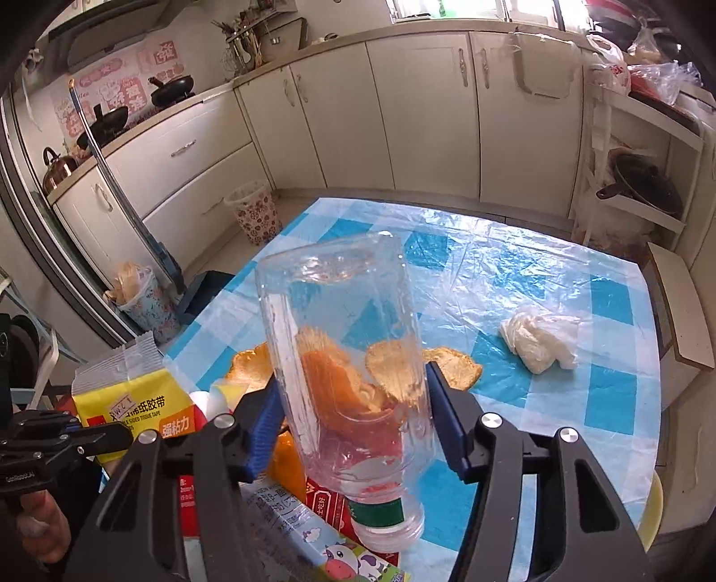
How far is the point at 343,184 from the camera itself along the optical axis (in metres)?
1.227

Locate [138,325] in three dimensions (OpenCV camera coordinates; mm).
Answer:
(-837, 97, 802)

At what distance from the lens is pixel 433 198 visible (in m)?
1.056

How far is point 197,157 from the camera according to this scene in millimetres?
984

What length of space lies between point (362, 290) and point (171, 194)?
4.163 ft

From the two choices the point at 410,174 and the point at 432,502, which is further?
the point at 410,174

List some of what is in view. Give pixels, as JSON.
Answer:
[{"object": "clear bottle", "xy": [345, 358]}]

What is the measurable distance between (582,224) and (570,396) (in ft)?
2.449

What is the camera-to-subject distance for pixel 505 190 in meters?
0.853

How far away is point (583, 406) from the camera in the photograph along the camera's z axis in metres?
0.146

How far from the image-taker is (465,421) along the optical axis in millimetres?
74

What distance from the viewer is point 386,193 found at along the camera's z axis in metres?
1.157

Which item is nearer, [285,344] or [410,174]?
[285,344]

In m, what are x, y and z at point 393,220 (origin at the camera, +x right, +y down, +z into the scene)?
(0.046, -0.103, 0.345)

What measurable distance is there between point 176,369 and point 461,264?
32.9 cm

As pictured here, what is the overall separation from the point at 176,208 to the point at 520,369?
1.307 m

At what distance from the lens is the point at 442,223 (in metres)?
0.321

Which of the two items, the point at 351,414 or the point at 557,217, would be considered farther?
the point at 557,217
